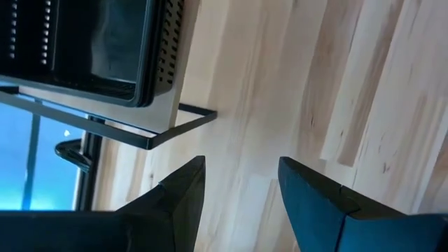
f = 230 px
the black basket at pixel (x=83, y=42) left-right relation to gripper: left
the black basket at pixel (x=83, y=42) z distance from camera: 22 centimetres
